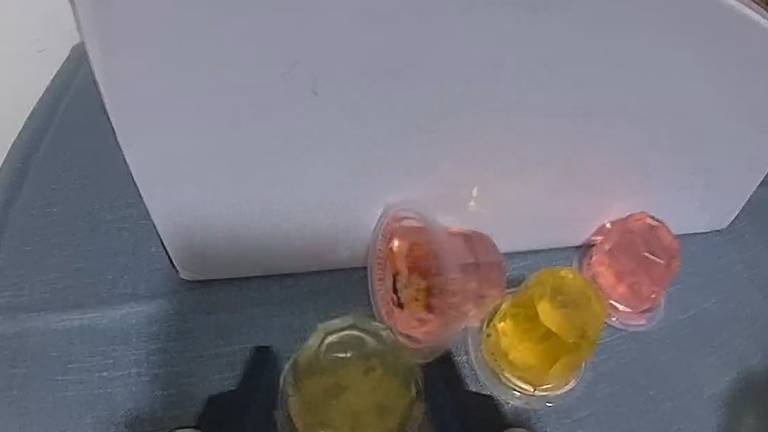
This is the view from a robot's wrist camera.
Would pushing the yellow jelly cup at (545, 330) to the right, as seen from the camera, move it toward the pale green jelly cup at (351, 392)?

no

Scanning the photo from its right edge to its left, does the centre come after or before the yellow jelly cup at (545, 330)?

after

